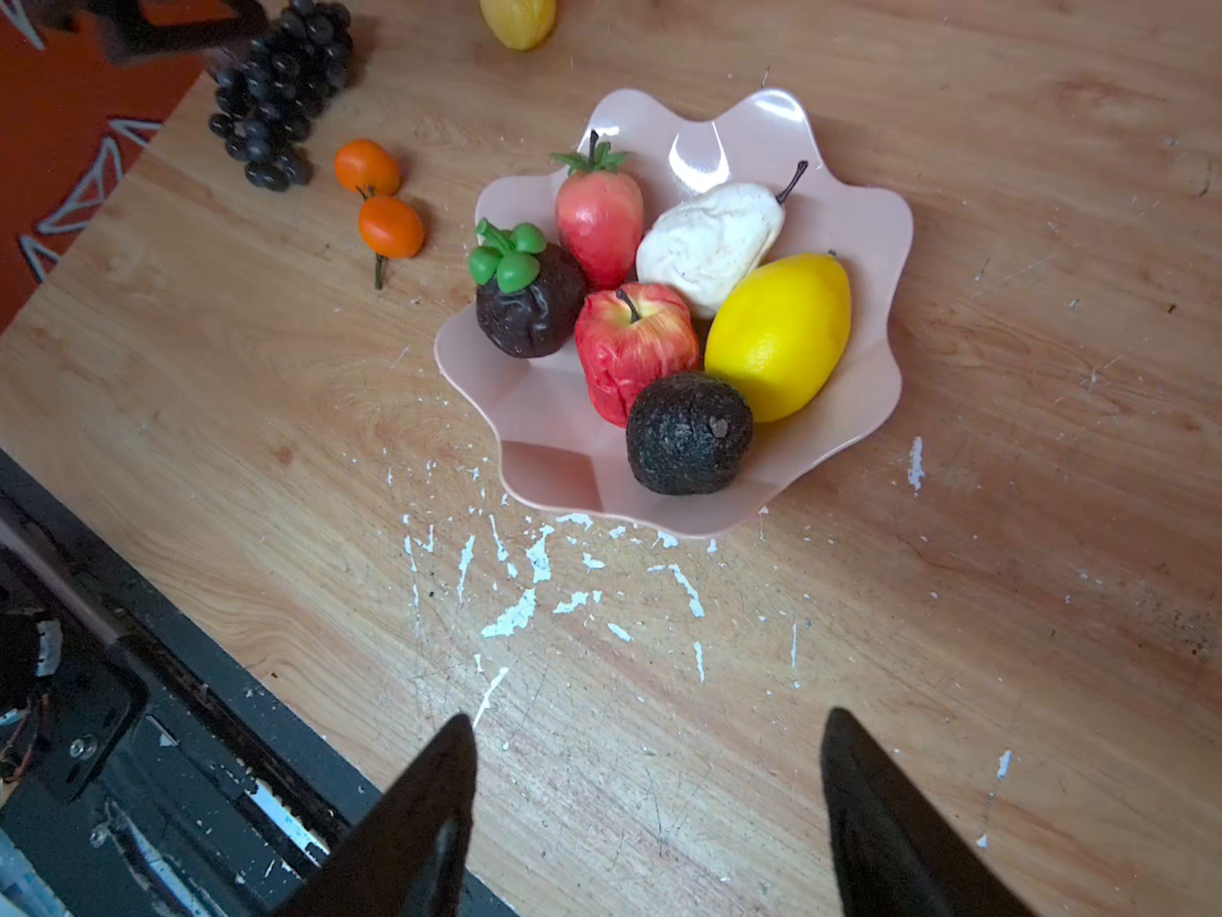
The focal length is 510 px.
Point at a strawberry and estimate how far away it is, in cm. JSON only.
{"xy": [599, 217], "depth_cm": 27.9}
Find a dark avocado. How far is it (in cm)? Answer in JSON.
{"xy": [686, 432], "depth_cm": 21.2}
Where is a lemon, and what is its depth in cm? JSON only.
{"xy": [780, 332], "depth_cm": 24.1}
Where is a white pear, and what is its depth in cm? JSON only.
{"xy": [708, 241], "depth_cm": 26.8}
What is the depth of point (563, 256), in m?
0.28
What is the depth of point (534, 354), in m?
0.29
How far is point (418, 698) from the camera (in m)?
0.30
